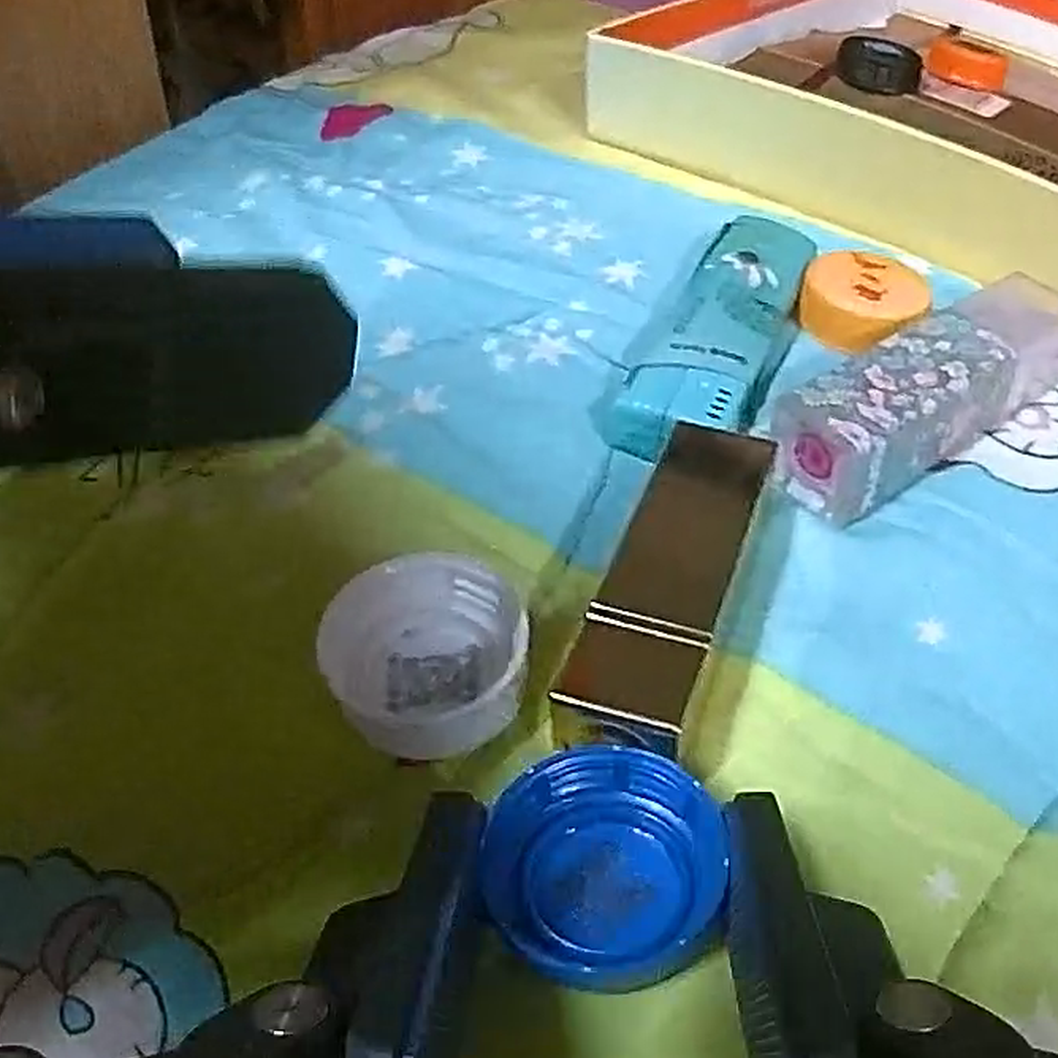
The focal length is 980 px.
> Which of the teal box located at column 710, row 357 and the white cap located at column 425, row 653 is the camera farther from?
teal box
> Width of the gold box located at column 670, row 586 please. I need it in millimeters.
17
> Which of these two is further from the camera: the blue bottle cap located at column 602, row 882, the orange cap located at column 863, row 296?
orange cap
